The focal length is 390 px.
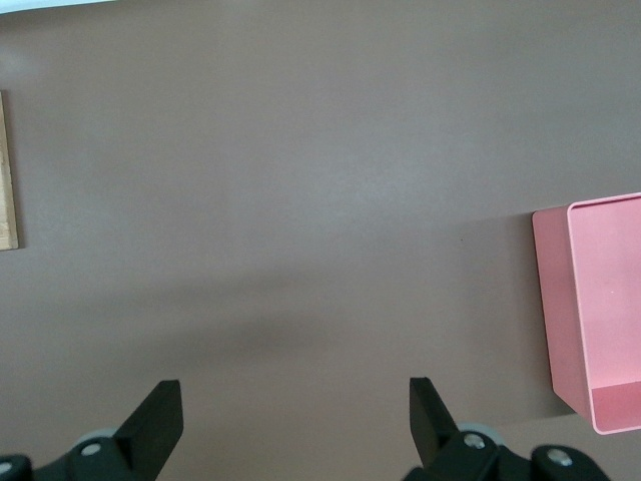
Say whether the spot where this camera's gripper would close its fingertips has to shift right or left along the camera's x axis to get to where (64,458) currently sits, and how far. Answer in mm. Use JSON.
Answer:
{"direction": "left", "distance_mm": 59}

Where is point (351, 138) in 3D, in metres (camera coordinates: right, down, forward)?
(0.044, -0.160, 0.601)

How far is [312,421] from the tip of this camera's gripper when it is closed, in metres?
0.505

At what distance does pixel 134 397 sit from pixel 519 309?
627 mm

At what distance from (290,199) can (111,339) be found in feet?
1.168

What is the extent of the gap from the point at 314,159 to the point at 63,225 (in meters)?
0.402

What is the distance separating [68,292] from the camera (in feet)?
1.965

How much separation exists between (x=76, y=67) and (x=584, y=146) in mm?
800

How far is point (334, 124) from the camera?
59.9 cm

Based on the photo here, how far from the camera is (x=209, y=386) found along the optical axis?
60.9 centimetres

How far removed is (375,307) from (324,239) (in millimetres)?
133

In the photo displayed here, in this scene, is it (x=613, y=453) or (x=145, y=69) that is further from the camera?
(x=613, y=453)

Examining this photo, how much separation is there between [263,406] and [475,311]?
0.369m

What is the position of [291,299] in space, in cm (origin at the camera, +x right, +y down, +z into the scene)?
(-4.8, 8.9, 60.8)

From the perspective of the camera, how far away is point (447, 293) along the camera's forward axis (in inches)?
24.16

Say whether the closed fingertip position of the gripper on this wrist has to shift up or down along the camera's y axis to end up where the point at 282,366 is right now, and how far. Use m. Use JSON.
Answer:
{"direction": "down", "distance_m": 0.136}

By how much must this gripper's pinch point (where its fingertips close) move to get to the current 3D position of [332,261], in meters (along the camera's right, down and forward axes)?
(0.025, -0.030, 0.443)

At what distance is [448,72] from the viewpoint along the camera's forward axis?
0.600 meters

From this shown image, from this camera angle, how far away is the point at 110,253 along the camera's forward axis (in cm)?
59.8

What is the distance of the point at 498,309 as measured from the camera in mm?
617

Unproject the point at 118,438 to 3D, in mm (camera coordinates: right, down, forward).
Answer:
(-61, 59, 115)

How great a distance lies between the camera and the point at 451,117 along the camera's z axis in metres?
0.603

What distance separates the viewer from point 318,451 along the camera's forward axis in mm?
618
